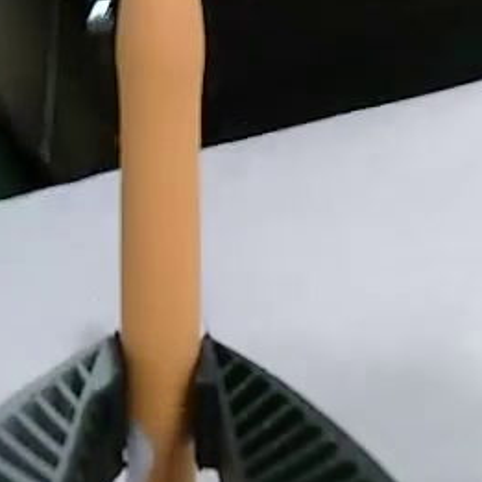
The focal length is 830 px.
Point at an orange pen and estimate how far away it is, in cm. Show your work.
Location: (161, 119)
Endpoints: (121, 275), (200, 276)
Span in pixels = √((200 − 121)² + (276 − 275)²) = 79 px
Physical span ≈ 1.2 cm
Depth = focal length × physical span / span in pixels = 830 × 1.2 / 79 = 12.6 cm
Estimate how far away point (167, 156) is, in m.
0.12
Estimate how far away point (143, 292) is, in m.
0.13
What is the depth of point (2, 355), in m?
0.55
